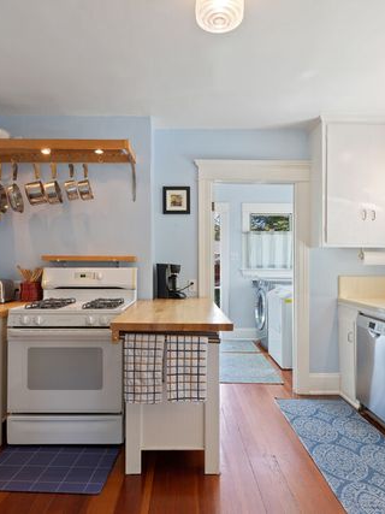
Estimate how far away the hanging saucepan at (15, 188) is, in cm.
281.1
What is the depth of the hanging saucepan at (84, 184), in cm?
280.3
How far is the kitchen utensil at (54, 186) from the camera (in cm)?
281.3
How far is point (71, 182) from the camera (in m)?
2.809
